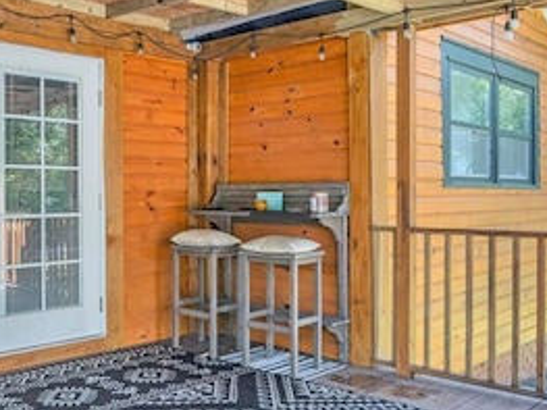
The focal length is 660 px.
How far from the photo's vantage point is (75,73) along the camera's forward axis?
14.5 ft

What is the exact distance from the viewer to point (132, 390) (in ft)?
12.3

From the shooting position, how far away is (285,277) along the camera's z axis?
16.2ft

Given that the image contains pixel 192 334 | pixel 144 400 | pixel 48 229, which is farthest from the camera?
pixel 192 334

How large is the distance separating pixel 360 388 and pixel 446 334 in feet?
3.74

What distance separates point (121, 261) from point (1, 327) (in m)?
1.01

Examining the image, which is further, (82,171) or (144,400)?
(82,171)

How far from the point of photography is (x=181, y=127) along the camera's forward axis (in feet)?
17.0

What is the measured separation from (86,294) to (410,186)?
2.30 metres

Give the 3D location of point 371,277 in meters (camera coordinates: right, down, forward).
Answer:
(0.62, 0.48, 4.44)

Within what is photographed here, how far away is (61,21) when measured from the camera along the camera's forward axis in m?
4.30

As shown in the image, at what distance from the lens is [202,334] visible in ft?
16.7

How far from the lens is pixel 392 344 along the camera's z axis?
449cm

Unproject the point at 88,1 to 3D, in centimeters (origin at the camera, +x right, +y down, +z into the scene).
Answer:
(-125, -137, 435)

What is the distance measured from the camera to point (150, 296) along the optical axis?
16.3 ft

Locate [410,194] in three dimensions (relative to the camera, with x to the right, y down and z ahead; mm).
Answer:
(838, -64, 4264)

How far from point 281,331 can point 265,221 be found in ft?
2.56

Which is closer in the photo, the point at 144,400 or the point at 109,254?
the point at 144,400

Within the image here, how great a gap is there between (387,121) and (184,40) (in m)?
1.74

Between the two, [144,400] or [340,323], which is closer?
[144,400]

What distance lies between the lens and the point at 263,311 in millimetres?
4826

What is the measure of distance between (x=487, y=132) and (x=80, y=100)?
11.4 ft

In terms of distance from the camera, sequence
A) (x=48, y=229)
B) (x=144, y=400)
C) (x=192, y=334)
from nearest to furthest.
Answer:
1. (x=144, y=400)
2. (x=48, y=229)
3. (x=192, y=334)
